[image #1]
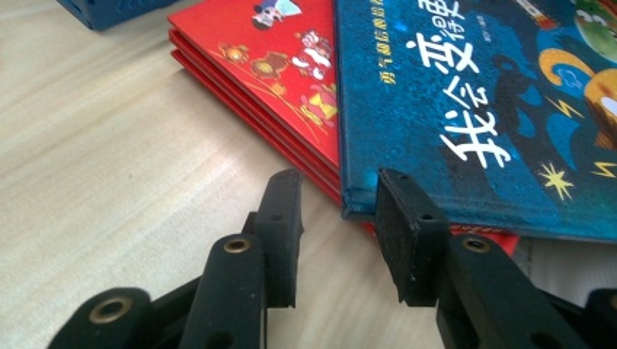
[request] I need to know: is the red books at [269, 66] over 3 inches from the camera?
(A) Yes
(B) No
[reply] A
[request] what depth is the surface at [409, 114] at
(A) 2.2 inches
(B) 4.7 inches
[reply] B
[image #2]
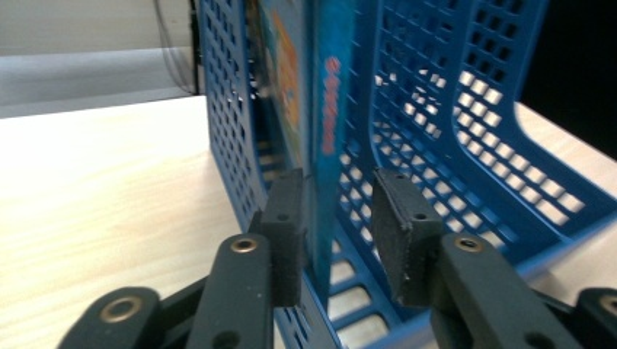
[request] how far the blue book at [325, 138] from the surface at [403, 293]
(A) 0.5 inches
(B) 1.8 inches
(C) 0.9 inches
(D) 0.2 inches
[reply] B
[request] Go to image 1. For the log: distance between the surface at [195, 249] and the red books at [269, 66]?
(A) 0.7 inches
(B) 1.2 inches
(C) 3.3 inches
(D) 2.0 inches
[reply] C
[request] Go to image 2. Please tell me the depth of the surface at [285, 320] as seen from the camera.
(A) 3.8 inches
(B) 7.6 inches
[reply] B
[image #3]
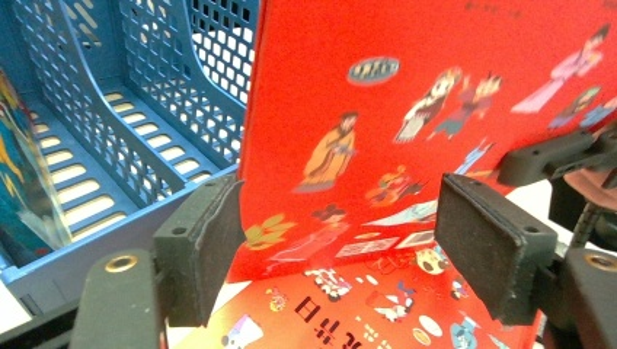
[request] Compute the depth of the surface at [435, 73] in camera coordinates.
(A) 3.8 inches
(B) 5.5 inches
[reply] A
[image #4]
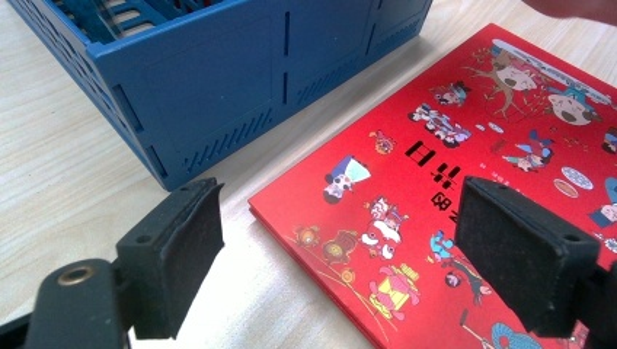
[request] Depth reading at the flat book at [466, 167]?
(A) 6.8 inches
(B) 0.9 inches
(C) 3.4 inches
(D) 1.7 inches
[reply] A
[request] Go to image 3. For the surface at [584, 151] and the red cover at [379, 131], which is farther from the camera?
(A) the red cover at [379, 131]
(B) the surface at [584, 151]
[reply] B
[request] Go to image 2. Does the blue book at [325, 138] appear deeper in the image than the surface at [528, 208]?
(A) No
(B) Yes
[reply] A
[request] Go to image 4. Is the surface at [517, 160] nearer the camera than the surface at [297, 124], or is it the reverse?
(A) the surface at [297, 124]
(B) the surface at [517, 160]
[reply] B
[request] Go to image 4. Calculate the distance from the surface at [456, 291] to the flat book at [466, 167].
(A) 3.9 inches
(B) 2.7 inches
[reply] B
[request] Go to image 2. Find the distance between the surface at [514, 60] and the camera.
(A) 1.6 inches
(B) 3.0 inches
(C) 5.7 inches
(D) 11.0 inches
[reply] D
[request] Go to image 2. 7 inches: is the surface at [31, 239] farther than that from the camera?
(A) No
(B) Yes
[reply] B
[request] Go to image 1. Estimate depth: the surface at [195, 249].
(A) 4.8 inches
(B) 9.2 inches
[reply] A
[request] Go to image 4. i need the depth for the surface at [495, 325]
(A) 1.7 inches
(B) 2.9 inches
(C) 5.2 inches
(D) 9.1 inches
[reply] C
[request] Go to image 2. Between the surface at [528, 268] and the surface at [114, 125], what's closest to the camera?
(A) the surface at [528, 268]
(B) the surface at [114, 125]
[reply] A
